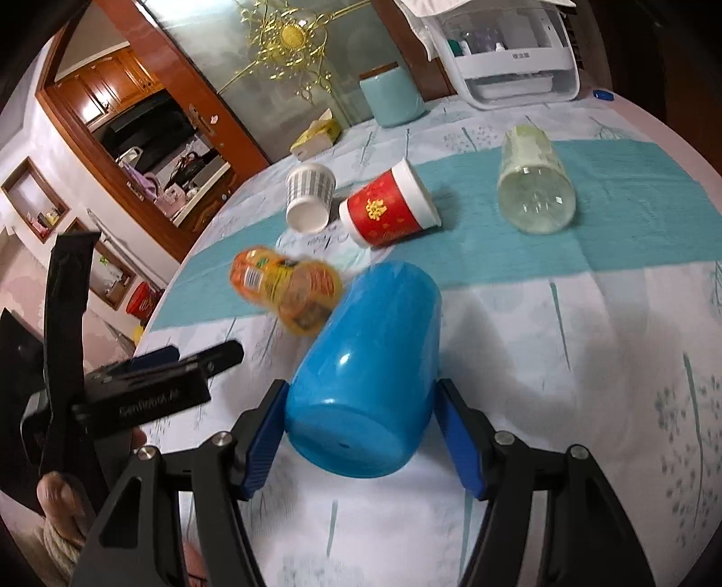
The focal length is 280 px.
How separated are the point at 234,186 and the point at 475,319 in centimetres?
192.1

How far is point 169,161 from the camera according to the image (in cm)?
154.4

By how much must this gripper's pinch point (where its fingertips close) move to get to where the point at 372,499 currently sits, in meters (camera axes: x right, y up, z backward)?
(0.005, -0.077, -0.010)

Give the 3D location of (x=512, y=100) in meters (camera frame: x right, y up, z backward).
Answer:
(0.274, 0.385, -0.335)

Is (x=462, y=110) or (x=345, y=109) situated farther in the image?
(x=345, y=109)

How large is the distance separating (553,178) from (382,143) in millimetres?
379

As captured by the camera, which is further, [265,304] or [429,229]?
[429,229]

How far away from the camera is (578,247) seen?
164mm

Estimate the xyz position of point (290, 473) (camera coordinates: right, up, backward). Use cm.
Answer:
(-5.2, -11.8, -17.2)

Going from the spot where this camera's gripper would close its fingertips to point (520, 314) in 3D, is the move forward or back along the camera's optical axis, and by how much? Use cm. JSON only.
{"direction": "forward", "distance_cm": 3.4}

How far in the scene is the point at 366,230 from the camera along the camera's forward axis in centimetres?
23.3

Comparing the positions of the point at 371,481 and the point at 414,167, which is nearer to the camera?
the point at 371,481

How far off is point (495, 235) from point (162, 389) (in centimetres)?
25.7

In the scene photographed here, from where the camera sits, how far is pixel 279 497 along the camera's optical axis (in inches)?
6.40

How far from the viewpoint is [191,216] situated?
131.7 cm

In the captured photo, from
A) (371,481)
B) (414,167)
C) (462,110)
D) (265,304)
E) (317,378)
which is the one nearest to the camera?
(317,378)

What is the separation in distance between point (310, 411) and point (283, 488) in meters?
0.129

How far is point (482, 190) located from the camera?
25.0 cm

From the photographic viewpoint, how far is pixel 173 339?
39.2 cm

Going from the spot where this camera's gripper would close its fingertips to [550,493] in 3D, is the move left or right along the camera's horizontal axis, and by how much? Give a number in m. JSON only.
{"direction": "right", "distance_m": 0.058}

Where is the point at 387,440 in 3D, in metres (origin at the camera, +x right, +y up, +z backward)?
(0.009, -0.044, -0.086)

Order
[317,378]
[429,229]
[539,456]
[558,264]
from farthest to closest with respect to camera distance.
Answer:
[429,229], [558,264], [317,378], [539,456]

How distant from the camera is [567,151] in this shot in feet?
0.731

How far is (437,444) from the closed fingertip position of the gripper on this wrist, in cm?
6.1

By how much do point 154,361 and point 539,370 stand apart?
297 mm

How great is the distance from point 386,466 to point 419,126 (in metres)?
0.539

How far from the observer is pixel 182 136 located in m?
1.610
